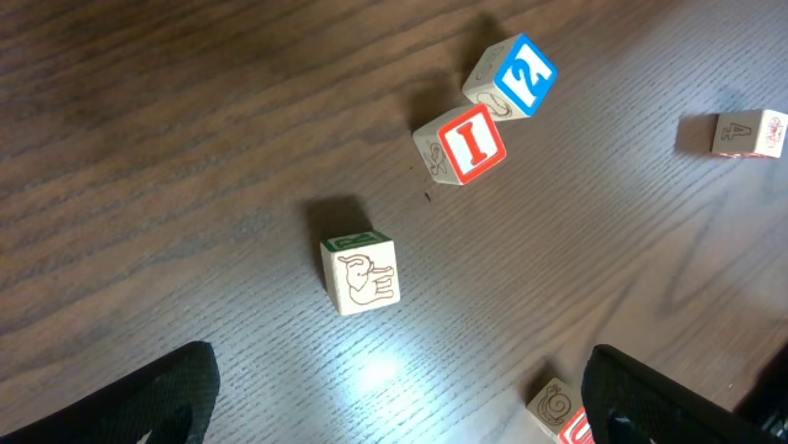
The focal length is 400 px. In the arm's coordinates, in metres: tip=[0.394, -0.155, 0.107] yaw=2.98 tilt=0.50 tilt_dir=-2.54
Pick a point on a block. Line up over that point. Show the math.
Block: at (360, 259)
Spot straight below the gripper: (310, 263)
Offset right in the image ≈ 0.017 m
Offset up in the image ≈ 0.007 m
Image right, in the arm's axes = (cos(yaw), sin(yaw)) = (cos(2.98), sin(2.98)) = (-0.987, 0.161)
Image up, in the arm's axes = (-sin(yaw), cos(yaw)) = (-0.161, -0.987)
Move = offset right × image right + offset up × image up = 0.017 × (-0.987, 0.161) + 0.007 × (-0.161, -0.987) = (-0.018, -0.004) m
New position = tip + move = (0.394, -0.155) + (-0.018, -0.004) = (0.376, -0.159) m
Distance to move = √((-0.018)² + (-0.004)²) = 0.018 m
Already lined up (within 0.02 m)? 0.018 < 0.02, so yes
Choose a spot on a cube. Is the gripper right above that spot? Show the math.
Cube: at (458, 141)
Spot straight below the gripper: (310, 263)
Offset right in the image ≈ 0.065 m
Offset up in the image ≈ 0.060 m
Image right, in the arm's axes = (cos(yaw), sin(yaw)) = (cos(2.98), sin(2.98)) = (-0.987, 0.161)
Image up, in the arm's axes = (-sin(yaw), cos(yaw)) = (-0.161, -0.987)
Move = offset right × image right + offset up × image up = 0.065 × (-0.987, 0.161) + 0.060 × (-0.161, -0.987) = (-0.074, -0.049) m
New position = tip + move = (0.394, -0.155) + (-0.074, -0.049) = (0.320, -0.204) m
Distance to move = √((-0.074)² + (-0.049)²) = 0.089 m
Lined up (within 0.02 m)? 0.089 ≥ 0.02, so no
